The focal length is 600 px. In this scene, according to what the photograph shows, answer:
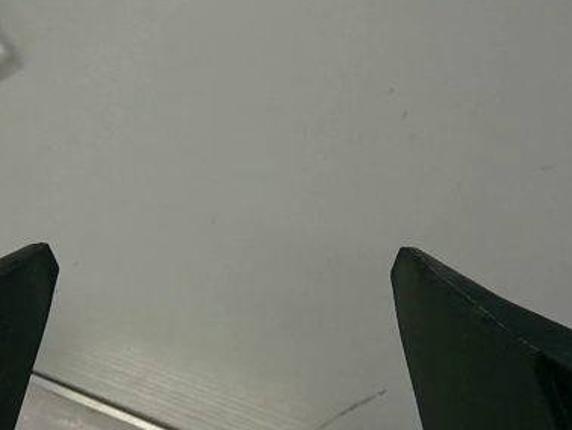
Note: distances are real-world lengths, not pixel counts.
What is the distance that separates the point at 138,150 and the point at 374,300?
0.32 meters

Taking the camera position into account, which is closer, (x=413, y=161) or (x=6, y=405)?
(x=6, y=405)

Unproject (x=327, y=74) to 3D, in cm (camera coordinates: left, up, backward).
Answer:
(-4.7, 16.2, -68.5)

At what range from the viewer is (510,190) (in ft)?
1.86

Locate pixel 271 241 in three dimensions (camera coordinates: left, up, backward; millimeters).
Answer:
(15, -25, -580)

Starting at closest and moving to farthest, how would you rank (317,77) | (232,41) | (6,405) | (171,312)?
(6,405) < (171,312) < (317,77) < (232,41)

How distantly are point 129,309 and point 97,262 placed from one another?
0.07 meters

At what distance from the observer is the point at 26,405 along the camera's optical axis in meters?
0.53

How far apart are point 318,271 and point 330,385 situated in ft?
0.34

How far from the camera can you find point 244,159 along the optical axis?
639 mm

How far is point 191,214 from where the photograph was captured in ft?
2.01

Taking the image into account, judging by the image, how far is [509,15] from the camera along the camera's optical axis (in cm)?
68.5

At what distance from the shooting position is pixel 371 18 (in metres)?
0.72

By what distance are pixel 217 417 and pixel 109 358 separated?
0.390 ft

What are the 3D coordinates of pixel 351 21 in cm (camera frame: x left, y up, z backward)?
(-8.0, 23.7, -72.4)

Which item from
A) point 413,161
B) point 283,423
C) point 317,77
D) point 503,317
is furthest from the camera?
point 317,77

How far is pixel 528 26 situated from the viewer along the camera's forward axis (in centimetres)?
67.3

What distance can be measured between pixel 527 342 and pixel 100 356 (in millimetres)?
515

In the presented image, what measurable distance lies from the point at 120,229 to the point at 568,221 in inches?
16.95

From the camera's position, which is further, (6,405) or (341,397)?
(341,397)

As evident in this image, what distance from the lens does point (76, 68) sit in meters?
0.77

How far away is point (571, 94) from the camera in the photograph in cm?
61.3
